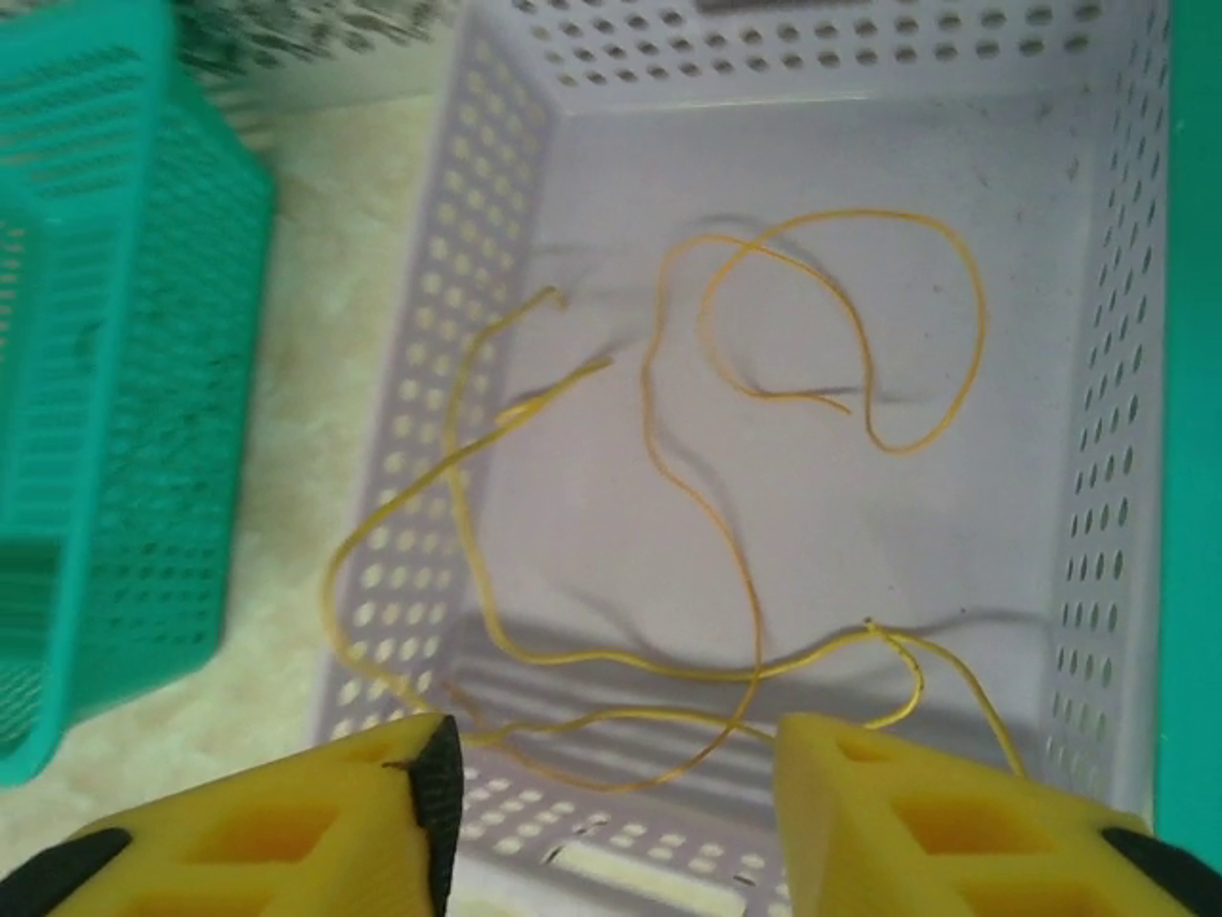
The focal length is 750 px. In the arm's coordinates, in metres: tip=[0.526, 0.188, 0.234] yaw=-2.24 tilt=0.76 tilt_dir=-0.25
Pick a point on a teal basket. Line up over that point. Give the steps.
Teal basket: at (134, 195)
Spot straight below the gripper: (814, 673)
Gap right in the picture: about -0.255 m
Gap up in the picture: about 0.198 m
Picture right, in the arm's axes = (cos(yaw), sin(yaw)) = (cos(-2.24), sin(-2.24)) = (-0.620, -0.784)
Picture up, in the arm's axes = (-sin(yaw), cos(yaw)) = (0.784, -0.620)
Move = gap right * picture right + gap up * picture up = -0.255 * (-0.620, -0.784) + 0.198 * (0.784, -0.620) = (0.313, 0.077) m
New position = tip + move = (0.526, 0.188) + (0.313, 0.077) = (0.839, 0.265) m
Distance to move = sqrt(0.313^2 + 0.077^2) = 0.322 m
Already lined up (within 0.02 m)? 0.322 >= 0.02, so no
